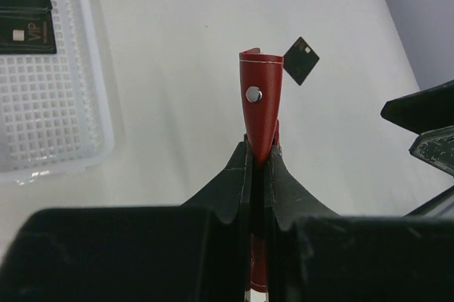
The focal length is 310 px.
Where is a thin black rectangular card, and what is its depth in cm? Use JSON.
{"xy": [301, 58], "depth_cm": 52.5}
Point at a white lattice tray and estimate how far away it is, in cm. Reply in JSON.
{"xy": [55, 115], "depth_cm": 30.3}
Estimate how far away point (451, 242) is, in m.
0.031
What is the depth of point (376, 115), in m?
0.593
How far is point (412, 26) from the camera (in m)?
0.753
